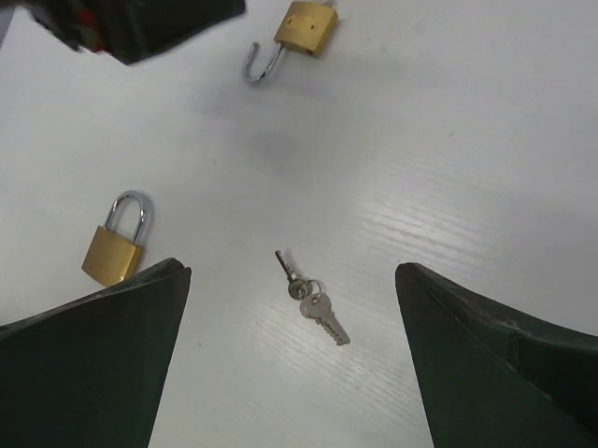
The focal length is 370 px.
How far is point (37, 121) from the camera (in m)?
0.495
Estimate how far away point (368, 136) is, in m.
0.290
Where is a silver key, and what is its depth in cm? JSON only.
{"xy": [316, 305], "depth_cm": 27.9}
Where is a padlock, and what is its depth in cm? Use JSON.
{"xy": [113, 256], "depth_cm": 37.0}
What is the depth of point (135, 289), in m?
0.104
